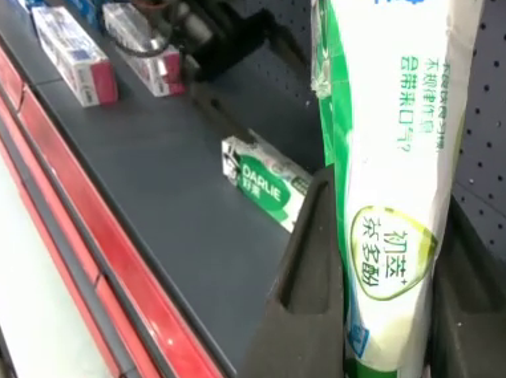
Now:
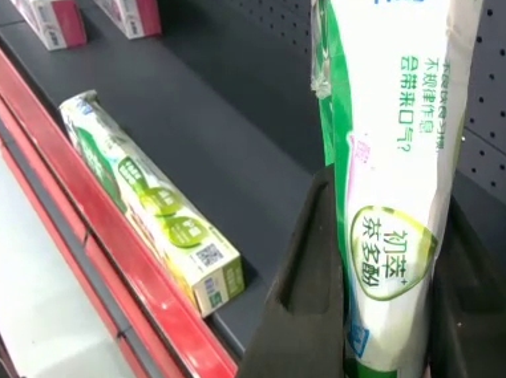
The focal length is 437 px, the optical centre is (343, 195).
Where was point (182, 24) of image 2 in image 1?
[204, 84]
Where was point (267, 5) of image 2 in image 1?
[284, 68]
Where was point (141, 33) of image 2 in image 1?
[167, 92]
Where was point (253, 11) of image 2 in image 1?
[270, 72]
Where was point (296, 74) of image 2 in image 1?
[309, 132]
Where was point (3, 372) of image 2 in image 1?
out of view
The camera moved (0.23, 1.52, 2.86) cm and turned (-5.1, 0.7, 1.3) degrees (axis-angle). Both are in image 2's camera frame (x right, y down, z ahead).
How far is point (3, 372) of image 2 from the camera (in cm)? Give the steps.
Same point in image 1: out of view, so can't triangulate
Depth by eye ≈ 43.0 cm
